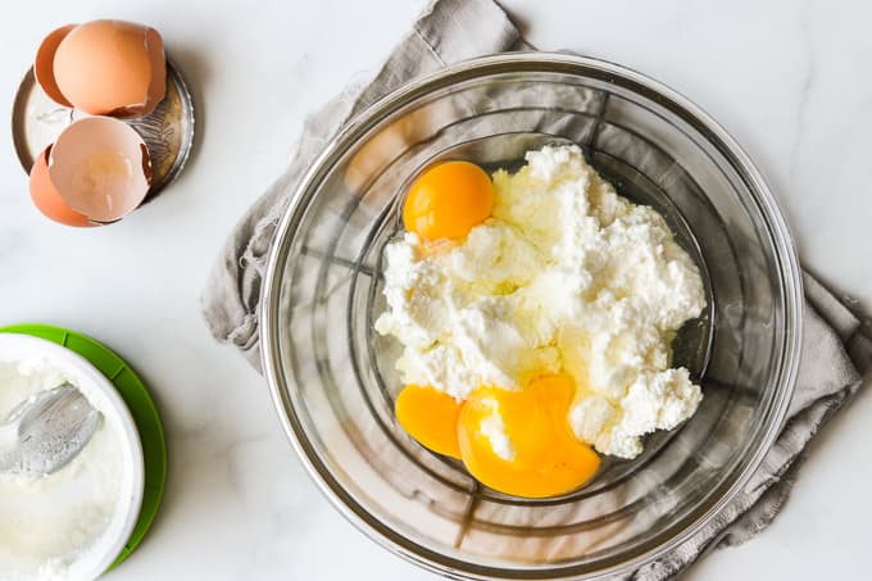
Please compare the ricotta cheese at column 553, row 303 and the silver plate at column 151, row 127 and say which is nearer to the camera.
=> the ricotta cheese
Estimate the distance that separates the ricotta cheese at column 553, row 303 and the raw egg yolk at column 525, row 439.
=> approximately 5.7 cm
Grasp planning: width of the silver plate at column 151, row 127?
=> approximately 8.6 cm
